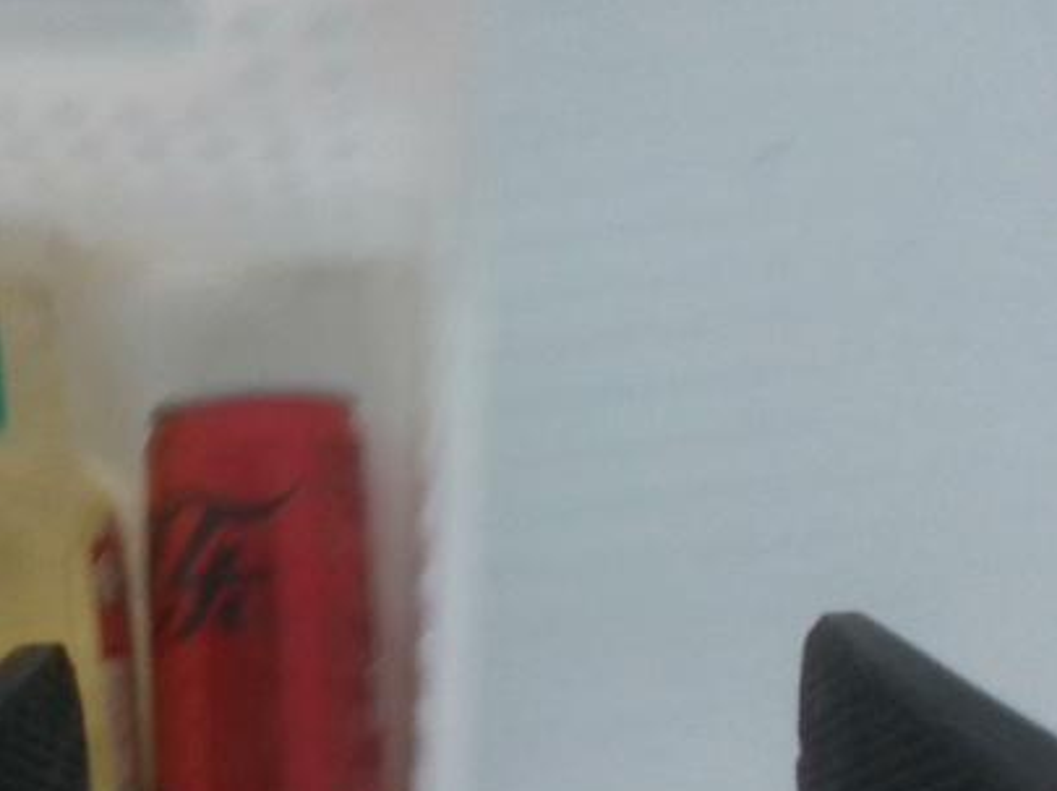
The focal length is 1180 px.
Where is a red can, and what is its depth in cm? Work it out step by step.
Position in the image: (267, 734)
Edges: (153, 649), (372, 638)
Apparent size = √((372 − 153)² + (649 − 638)²) = 219 px
True size ≈ 4.8 cm
Distance = focal length × true size ÷ apparent size = 1180 × 4.8 ÷ 219 = 25.9 cm
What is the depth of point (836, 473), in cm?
33.3
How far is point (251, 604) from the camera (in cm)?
25.2
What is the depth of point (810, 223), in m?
0.352
